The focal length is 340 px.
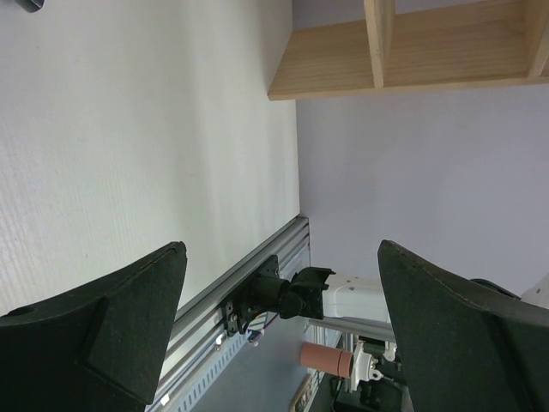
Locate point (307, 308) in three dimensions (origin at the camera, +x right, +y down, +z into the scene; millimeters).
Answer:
(47, 168, 552)

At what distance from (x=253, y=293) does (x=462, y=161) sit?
1.666 ft

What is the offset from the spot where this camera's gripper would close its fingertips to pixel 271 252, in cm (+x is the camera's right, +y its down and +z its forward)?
(-1.6, 7.7, 55.1)

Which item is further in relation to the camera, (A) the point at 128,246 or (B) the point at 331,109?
(B) the point at 331,109

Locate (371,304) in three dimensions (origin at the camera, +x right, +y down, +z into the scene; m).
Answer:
(0.142, 0.149, 0.511)

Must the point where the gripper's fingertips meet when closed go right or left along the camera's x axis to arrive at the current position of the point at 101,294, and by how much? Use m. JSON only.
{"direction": "left", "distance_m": 0.047}

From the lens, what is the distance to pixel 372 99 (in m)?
0.737

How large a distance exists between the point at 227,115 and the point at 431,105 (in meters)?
0.435

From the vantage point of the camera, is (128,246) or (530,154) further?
(530,154)

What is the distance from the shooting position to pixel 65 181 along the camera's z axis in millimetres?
297

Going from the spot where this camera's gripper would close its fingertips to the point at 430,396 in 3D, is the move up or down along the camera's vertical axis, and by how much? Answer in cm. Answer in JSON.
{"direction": "down", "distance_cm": 3.6}

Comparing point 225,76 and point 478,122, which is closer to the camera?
point 225,76

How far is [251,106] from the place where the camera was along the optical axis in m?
0.585

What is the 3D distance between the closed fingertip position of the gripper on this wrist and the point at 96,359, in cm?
8.4

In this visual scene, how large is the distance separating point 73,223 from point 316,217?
647 mm

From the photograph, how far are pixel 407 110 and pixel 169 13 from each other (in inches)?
20.34

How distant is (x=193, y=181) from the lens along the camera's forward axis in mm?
460

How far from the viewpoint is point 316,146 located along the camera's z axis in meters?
0.822

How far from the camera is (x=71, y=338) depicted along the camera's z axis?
0.071 meters

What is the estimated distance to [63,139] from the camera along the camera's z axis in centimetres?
29.2

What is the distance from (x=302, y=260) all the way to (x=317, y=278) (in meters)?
0.315

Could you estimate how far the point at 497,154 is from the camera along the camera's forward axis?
66.7 cm

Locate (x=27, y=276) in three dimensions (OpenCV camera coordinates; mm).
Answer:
(-208, 58, 274)

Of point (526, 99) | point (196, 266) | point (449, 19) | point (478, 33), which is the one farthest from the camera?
point (526, 99)

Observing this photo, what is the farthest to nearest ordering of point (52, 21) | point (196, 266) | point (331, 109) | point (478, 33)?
point (331, 109) → point (478, 33) → point (196, 266) → point (52, 21)

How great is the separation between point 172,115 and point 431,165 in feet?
1.835

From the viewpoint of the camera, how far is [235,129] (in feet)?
1.786
